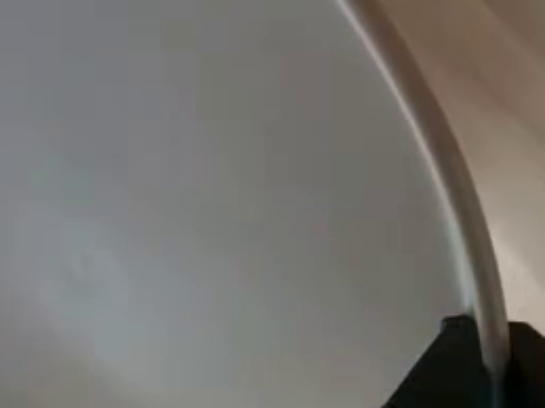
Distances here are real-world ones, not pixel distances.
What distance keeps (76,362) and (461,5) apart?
9.03 inches

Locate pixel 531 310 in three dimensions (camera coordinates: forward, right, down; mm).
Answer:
(336, 134, 56)

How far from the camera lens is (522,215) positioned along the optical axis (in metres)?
0.32

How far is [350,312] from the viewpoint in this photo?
12.1cm

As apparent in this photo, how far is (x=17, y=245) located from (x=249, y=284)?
0.210 feet

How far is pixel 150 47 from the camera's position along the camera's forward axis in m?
0.13

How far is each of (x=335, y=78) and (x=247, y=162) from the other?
2.8 cm

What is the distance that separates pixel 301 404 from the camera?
13.8 centimetres

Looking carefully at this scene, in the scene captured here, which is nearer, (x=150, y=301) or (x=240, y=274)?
(x=240, y=274)

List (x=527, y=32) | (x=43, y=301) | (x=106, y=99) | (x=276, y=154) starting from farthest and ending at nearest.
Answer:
(x=527, y=32)
(x=43, y=301)
(x=106, y=99)
(x=276, y=154)

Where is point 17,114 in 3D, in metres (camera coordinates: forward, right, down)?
(0.156, -0.050, -0.018)

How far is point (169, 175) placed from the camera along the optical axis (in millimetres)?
140

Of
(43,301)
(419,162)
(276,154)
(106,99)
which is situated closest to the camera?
(419,162)

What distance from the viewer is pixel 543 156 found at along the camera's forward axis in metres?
0.30

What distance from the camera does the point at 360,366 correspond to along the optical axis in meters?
0.12

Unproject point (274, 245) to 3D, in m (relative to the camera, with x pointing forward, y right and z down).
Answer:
(0.129, 0.001, 0.008)

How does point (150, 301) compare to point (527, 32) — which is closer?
point (150, 301)

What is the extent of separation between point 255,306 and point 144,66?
1.93 inches

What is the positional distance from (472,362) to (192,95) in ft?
0.23

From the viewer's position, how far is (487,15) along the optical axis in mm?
300

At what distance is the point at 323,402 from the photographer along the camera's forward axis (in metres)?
0.13

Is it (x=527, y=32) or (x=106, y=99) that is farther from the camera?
(x=527, y=32)

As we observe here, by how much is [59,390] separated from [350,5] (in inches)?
5.25
